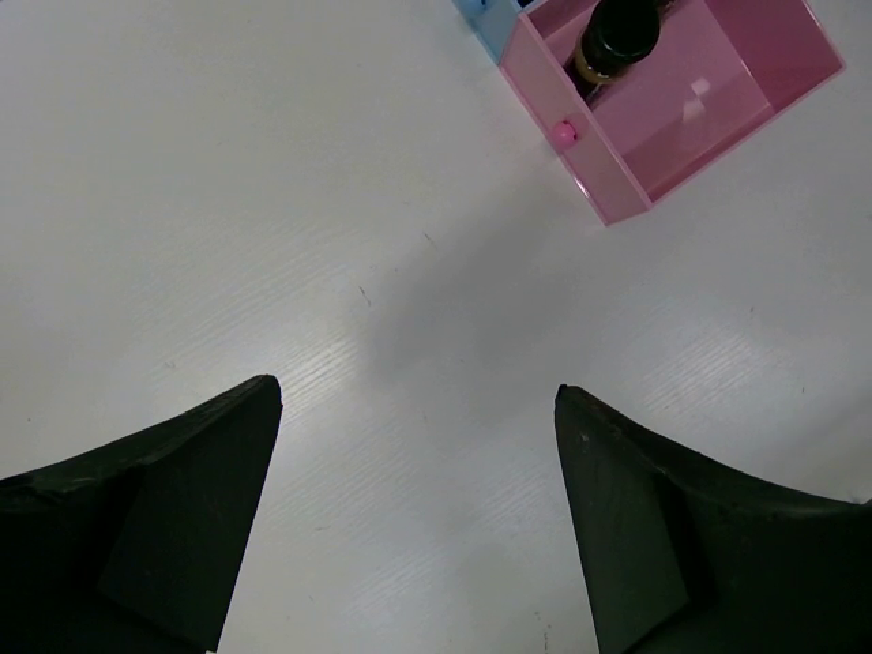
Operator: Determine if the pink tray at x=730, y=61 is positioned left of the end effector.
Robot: No
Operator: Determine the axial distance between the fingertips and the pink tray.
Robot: Approx. 34.7cm
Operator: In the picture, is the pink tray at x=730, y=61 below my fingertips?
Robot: No
